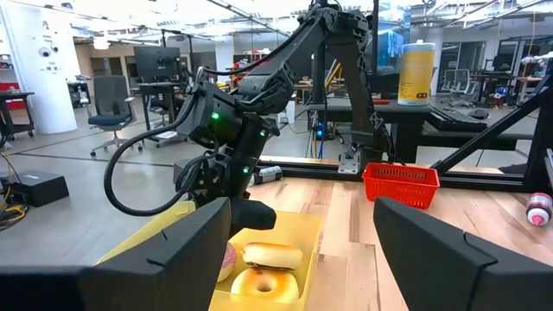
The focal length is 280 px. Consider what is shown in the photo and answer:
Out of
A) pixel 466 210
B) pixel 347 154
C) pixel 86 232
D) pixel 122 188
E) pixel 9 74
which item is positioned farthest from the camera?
pixel 9 74

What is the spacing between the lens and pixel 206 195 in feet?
1.261

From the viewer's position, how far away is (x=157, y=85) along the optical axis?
414.5 centimetres

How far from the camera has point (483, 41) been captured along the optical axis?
4589mm

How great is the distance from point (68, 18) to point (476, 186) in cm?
666.8

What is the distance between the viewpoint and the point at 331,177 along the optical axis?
74.4 centimetres

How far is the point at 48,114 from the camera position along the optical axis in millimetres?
4965

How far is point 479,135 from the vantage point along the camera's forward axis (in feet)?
2.139

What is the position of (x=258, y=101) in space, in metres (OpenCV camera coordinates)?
(-0.028, -0.077, 0.381)

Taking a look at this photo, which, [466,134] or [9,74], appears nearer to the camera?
[466,134]

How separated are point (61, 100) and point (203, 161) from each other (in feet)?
20.312

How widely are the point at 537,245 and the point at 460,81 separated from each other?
203.27 inches

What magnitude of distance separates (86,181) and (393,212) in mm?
3722

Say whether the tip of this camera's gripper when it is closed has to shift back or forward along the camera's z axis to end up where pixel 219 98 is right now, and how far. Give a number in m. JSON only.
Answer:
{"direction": "forward", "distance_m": 0.246}

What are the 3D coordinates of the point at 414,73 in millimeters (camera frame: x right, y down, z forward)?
(495, -309, 1018)

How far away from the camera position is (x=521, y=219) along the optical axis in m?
0.524

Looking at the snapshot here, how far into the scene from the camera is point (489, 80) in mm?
4487

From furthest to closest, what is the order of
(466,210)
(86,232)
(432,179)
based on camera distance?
(86,232)
(432,179)
(466,210)

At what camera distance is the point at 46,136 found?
5120 millimetres

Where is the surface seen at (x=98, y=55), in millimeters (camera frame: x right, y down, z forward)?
(-3581, -2031, 5475)

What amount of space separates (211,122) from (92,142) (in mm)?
5396

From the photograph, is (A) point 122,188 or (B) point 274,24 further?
(B) point 274,24

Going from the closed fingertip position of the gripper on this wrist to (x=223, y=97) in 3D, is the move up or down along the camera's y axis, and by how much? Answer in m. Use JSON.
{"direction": "up", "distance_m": 0.097}

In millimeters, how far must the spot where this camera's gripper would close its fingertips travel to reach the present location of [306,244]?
351

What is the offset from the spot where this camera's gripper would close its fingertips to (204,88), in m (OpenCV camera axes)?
(-0.103, -0.106, 0.238)

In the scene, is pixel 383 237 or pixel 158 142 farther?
pixel 158 142

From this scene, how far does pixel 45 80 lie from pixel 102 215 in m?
3.988
